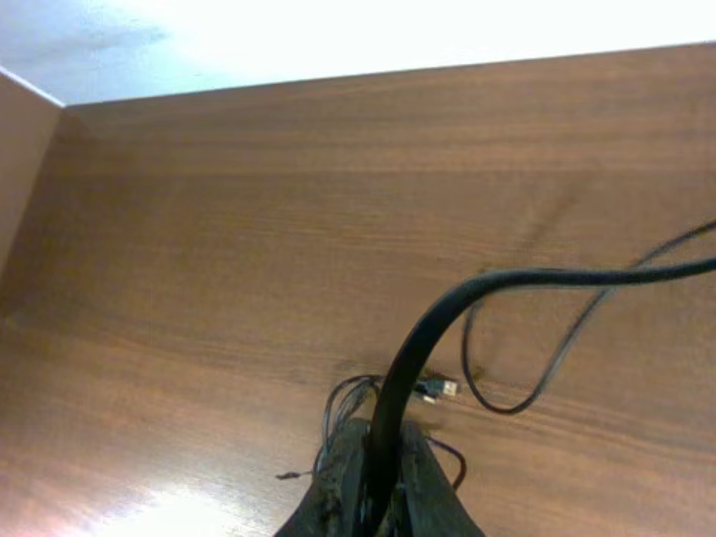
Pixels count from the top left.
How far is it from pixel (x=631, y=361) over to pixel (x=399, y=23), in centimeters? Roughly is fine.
roughly 45 centimeters
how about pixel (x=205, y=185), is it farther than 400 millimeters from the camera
yes
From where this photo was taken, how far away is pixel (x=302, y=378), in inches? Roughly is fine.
roughly 23 inches
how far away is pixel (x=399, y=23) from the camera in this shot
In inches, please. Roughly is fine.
roughly 22 inches
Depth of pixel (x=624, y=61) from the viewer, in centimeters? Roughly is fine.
roughly 52 centimeters
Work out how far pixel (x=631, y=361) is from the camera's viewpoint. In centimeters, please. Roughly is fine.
roughly 44 centimeters
